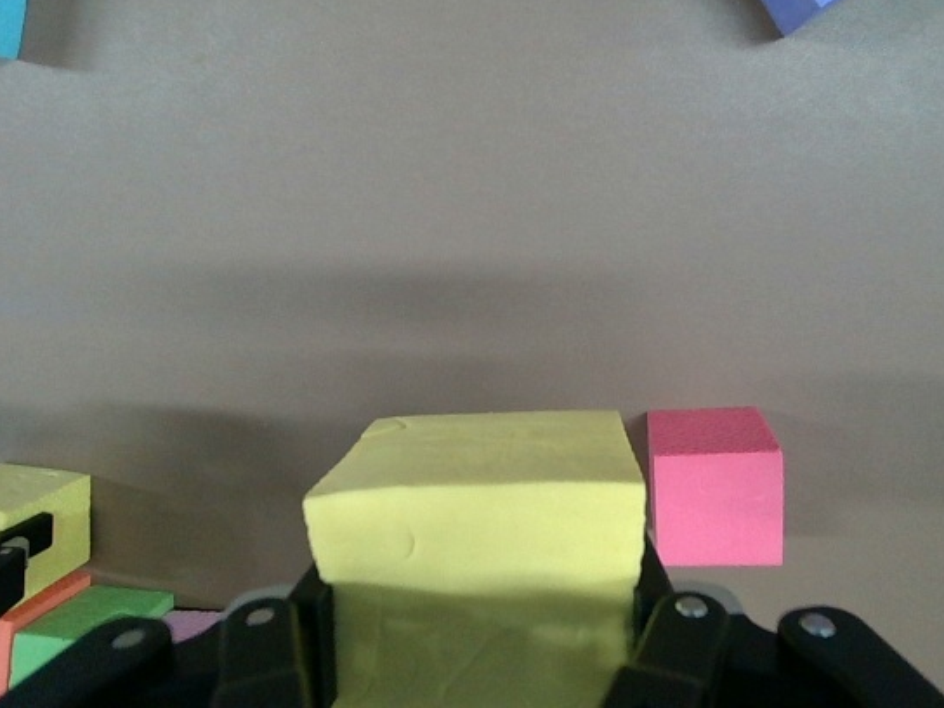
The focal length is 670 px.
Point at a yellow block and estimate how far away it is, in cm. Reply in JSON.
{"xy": [478, 538], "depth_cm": 12.2}
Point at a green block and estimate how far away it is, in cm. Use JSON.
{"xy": [39, 642], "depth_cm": 38.4}
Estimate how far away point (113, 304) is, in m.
0.403
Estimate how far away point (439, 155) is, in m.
0.362
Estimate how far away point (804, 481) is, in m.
0.372
